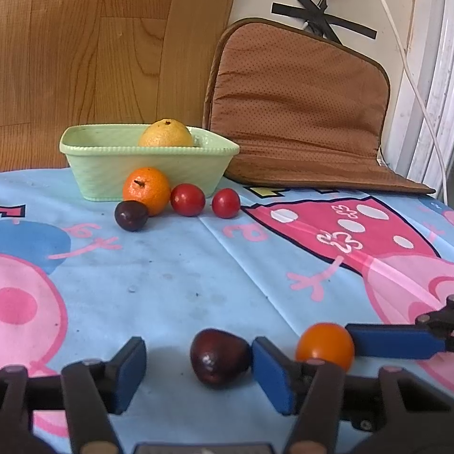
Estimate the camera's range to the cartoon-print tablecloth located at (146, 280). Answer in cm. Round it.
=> 22 cm.
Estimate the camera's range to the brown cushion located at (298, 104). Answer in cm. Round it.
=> 50 cm.
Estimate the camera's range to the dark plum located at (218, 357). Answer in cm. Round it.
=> 14 cm.
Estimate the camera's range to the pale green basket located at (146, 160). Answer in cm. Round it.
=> 29 cm.
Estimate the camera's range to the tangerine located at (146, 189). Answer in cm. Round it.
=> 28 cm.
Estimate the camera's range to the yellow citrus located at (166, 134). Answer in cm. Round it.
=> 38 cm.
